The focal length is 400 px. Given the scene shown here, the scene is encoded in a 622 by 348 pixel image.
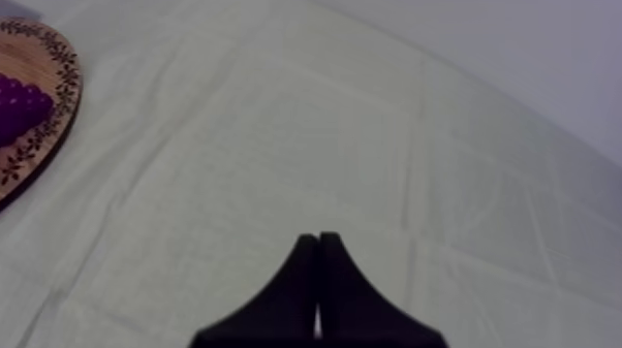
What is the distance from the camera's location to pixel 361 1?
581 millimetres

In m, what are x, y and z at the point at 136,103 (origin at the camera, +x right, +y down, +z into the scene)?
(-0.178, -0.072, 0.379)

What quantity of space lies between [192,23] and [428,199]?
14.66 inches

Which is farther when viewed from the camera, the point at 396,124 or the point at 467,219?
the point at 396,124

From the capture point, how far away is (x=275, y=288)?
7.7 cm

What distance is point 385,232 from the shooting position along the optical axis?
34.2cm

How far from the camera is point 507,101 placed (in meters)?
0.581

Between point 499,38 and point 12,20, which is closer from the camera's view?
point 12,20

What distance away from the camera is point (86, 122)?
348 millimetres

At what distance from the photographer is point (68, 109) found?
0.340 meters

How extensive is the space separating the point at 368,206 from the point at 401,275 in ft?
0.239

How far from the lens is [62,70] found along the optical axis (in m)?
0.375

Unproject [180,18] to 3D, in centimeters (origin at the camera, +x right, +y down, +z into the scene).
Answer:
(-18.0, -21.1, 49.7)

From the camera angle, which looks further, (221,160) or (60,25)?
(60,25)

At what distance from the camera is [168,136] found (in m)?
0.359

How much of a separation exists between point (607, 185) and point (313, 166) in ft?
1.642

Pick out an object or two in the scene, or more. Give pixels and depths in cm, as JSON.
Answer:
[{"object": "wedge", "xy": [317, 246], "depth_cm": 10.0}]

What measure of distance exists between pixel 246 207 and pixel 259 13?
0.340 metres
